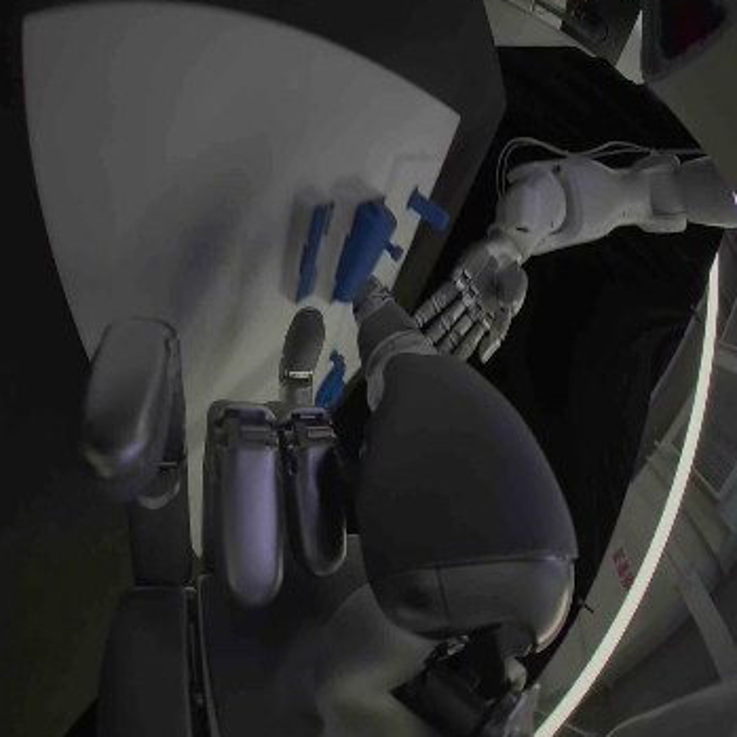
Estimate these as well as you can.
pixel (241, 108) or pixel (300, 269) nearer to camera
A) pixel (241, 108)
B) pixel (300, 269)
A
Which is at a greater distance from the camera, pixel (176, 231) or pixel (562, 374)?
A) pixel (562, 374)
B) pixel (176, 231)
A
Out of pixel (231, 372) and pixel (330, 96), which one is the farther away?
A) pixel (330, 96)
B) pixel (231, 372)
B
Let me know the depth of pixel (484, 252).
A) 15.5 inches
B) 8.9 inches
A
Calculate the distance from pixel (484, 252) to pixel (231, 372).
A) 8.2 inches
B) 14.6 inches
B
